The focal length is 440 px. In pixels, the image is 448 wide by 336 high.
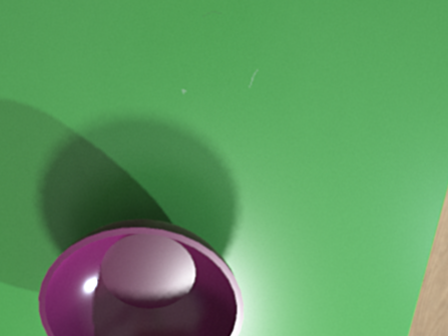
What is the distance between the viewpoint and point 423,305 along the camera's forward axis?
146.0 cm

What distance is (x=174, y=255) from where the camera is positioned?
8.97 inches

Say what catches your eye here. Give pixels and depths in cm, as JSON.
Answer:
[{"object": "bowl", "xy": [142, 303], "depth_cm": 24.0}]

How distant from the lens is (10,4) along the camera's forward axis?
0.176m

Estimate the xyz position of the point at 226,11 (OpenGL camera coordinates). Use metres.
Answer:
(0.001, 0.065, -0.183)

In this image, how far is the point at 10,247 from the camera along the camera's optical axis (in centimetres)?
22.4

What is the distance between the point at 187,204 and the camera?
22.1 cm

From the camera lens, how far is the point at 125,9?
0.180m

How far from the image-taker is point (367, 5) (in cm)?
18.6

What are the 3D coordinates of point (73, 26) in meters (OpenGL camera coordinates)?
(-0.063, 0.059, -0.182)

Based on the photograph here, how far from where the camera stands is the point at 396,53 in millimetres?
196
